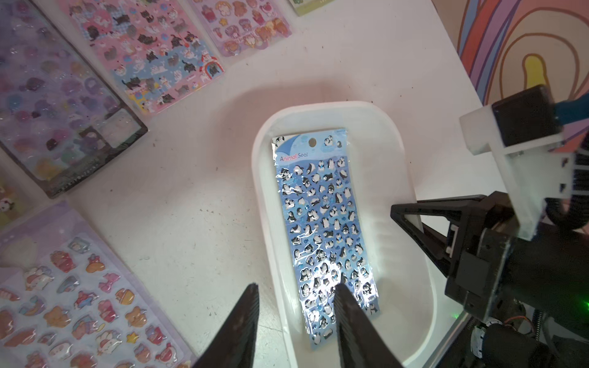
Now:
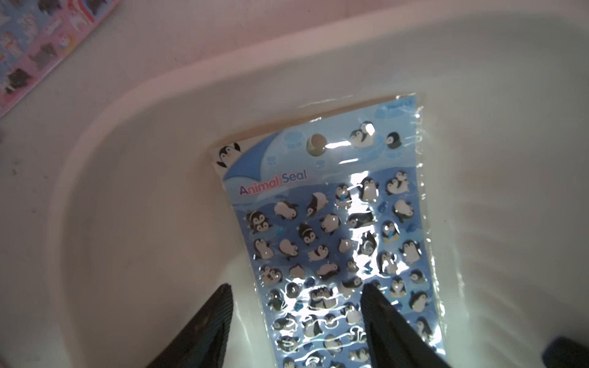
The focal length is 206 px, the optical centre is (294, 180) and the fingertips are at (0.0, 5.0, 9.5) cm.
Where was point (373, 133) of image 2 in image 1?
[332, 140]
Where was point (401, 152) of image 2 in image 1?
[341, 149]
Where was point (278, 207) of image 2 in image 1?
[295, 168]
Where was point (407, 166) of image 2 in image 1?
[344, 155]
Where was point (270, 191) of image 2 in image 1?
[292, 160]
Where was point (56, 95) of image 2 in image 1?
[186, 109]
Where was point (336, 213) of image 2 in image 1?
[318, 173]
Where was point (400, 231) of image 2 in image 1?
[343, 183]
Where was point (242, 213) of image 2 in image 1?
[279, 169]
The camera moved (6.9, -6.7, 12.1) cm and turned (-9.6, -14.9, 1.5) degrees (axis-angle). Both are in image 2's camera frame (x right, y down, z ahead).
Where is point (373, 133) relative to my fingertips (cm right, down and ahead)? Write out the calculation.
In image 1: (332, 140)
Lens distortion: small, but non-square pixels can throw off triangulation
Depth ≈ 10.9 cm
Right of the camera ≈ 4.2 cm
Down from the camera ≈ -2.3 cm
From the fingertips = (right, down, depth) - fingertips = (4.2, -2.3, 10.9) - (0.0, 5.0, 9.5) = (4.2, -7.3, 1.4) cm
Would the fingertips close on that exact spot? no
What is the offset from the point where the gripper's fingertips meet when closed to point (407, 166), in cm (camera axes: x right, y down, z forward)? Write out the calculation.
In image 1: (344, 155)
Lens distortion: small
With the camera's turn undone = (344, 155) rotated by (9.6, 14.9, -1.5) degrees = (408, 112)
Parallax in y = 112 - 166 = -54 px
Pixels from centre = 112 - 180 = -68 px
Depth = (focal length × move down - pixels from centre × move ahead) / parallax = (206 × (-6.7) - (-68) × 12.1) / (-54) = (-1380.2 - (-822.8)) / (-54) = -557.4 / (-54) = 10.3 cm
Right of the camera = (x - centre x) × depth / focal length = (407 - 294) × 10.3 / 206 = 5.7 cm
Down from the camera = (y - centre y) × depth / focal length = (166 - 180) × 10.3 / 206 = -0.7 cm
From the fingertips = (right, down, depth) - fingertips = (5.7, -0.7, 10.3) - (0.0, 5.0, 9.5) = (5.7, -5.7, 0.8) cm
Would the fingertips close on that exact spot? no
